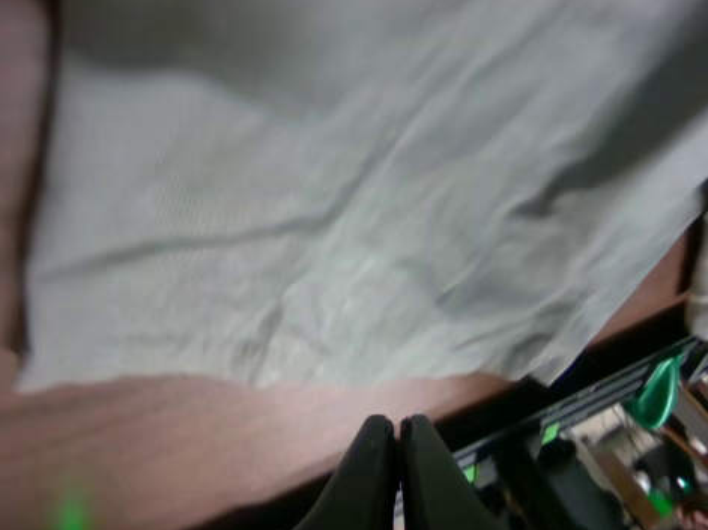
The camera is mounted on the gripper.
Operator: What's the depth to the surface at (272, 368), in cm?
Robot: 18.9 cm.
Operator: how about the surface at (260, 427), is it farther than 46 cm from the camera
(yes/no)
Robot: No.
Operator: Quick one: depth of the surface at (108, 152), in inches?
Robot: 4.5 in.
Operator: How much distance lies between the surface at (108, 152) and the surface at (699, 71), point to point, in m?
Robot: 0.179 m.
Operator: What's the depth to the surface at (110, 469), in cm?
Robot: 19.3 cm.
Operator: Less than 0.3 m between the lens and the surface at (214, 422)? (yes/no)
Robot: Yes.
